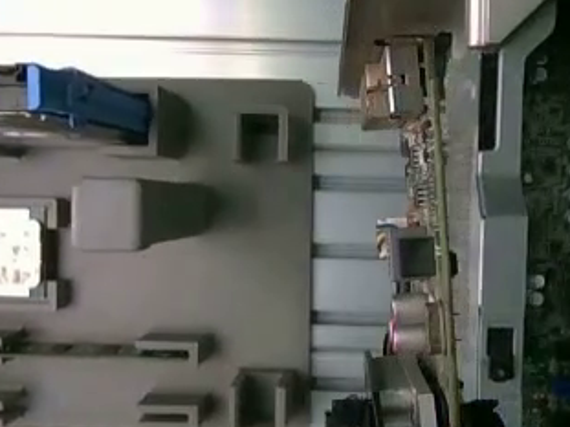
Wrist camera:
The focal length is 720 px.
Tell me the distance from the viewpoint to pixel x=167, y=204. Reply in plain English.
It's about 34.2 cm away.
Is it pixel x=462, y=118 or pixel x=246, y=341 that's closer to the camera? Reply in plain English.
Closer: pixel x=462, y=118
what is distance between pixel x=140, y=142 and pixel x=125, y=244
Reply in plain English.
roughly 11.6 cm
distance camera pixel x=125, y=244
Reply in plain English.
The depth is 29.3 cm.
Work out how far pixel x=110, y=54 is from the camera's viewpoint. Reply in plain English.
About 44.4 cm from the camera.
Pixel x=110, y=54 to pixel x=263, y=37, how far? Reply in plain English.
9.2 cm or so.
what is distance between pixel x=462, y=118 and pixel x=167, y=204
Reply in plain English.
About 14.4 cm apart.
